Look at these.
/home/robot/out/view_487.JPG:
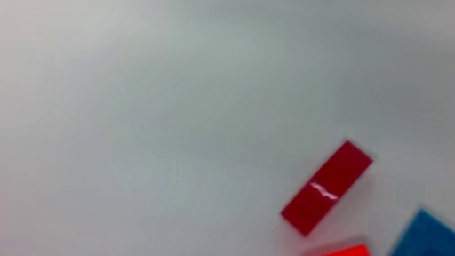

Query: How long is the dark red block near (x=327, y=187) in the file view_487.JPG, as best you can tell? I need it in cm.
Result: 4.7 cm
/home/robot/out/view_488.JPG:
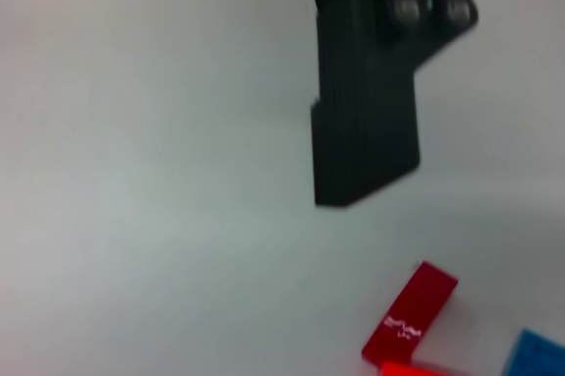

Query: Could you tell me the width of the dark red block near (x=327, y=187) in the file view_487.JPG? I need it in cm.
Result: 1.5 cm
